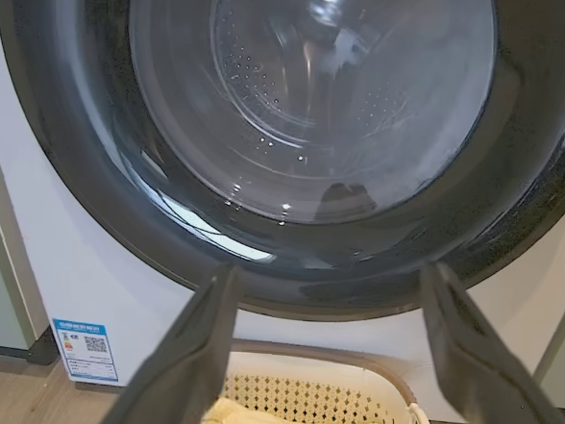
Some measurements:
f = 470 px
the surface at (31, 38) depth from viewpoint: 38.0 cm
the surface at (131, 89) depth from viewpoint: 41.8 cm
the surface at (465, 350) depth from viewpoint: 7.1 cm
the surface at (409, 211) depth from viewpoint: 41.9 cm
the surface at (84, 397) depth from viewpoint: 68.5 cm
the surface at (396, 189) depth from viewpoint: 42.5 cm
